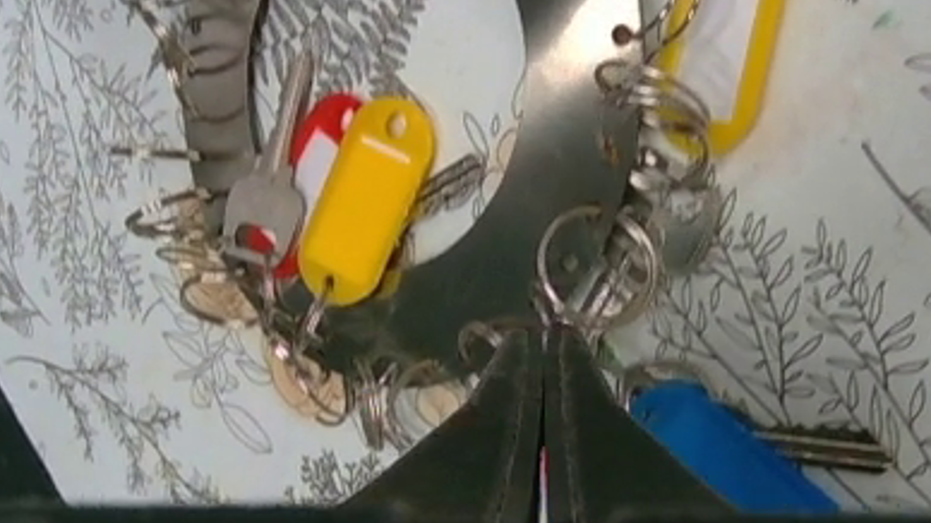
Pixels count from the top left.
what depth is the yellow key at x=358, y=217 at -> 21.2 centimetres.
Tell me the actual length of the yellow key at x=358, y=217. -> 4.9 centimetres.
